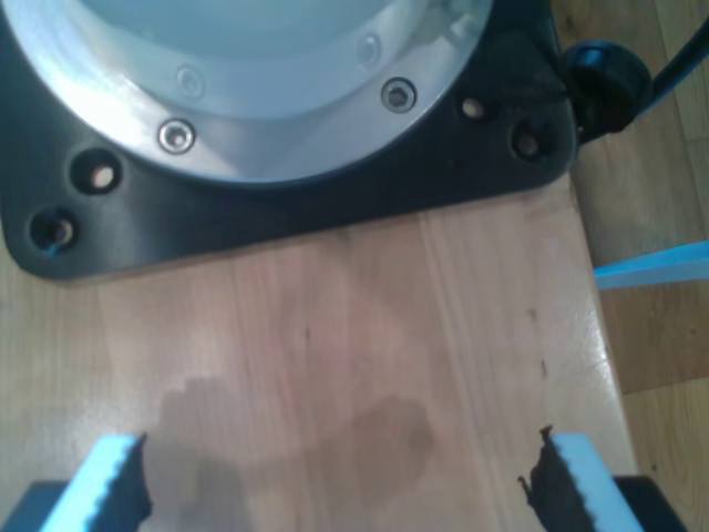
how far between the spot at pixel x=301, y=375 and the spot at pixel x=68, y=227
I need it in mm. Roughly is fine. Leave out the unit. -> 70
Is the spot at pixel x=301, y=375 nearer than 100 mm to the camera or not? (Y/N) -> N.
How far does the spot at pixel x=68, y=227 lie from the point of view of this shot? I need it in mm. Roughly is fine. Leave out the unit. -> 172
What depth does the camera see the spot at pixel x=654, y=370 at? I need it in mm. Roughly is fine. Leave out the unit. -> 946
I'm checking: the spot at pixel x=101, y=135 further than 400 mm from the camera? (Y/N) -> N.
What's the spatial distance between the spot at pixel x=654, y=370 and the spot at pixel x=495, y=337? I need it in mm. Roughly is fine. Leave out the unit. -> 863
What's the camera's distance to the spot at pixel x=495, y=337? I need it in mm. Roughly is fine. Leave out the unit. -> 179
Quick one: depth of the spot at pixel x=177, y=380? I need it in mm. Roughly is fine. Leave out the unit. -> 173
